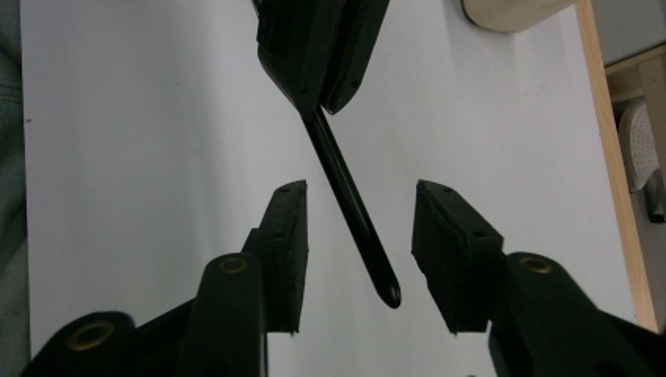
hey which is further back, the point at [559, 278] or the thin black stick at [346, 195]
the thin black stick at [346, 195]
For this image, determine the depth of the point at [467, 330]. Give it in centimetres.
around 8 centimetres
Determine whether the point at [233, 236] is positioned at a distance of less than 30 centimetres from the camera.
yes
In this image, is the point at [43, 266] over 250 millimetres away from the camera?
no
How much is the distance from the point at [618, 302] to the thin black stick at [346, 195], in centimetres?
around 39 centimetres
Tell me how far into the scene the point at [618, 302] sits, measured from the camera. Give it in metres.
around 0.35 metres
